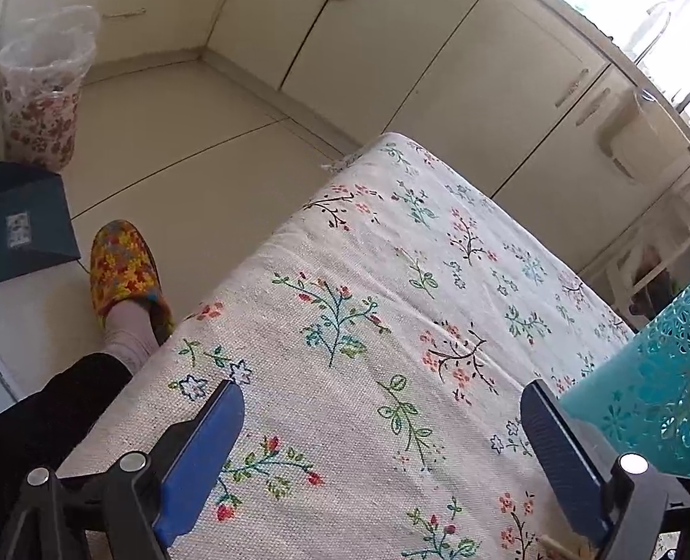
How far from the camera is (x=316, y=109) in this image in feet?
3.587

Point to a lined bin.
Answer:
[45,92]

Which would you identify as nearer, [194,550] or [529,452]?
[194,550]

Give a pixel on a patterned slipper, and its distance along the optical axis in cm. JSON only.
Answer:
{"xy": [126, 275], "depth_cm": 45.2}

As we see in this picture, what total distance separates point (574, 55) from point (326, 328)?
0.993 meters

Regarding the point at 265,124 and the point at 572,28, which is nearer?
the point at 572,28

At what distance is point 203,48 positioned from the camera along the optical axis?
1104 mm

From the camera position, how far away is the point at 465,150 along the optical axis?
3.209 ft

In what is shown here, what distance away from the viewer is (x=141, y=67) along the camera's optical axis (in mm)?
937

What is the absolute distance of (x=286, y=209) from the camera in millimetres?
886

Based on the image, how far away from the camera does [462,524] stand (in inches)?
5.07

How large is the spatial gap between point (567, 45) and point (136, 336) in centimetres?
109.1

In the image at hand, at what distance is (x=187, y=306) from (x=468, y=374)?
54.7cm

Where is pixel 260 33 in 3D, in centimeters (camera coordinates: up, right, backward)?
(78.5, -28.7, -100.5)

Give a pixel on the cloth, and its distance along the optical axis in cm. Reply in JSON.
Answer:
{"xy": [383, 282], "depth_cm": 19.9}

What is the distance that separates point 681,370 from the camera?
123 millimetres

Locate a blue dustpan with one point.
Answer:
[15, 226]

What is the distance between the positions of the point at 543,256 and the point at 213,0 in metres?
1.256

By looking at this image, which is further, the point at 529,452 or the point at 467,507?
the point at 529,452

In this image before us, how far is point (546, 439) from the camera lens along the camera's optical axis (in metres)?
0.084

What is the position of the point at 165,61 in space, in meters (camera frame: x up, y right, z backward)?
(0.723, -0.617, -1.009)
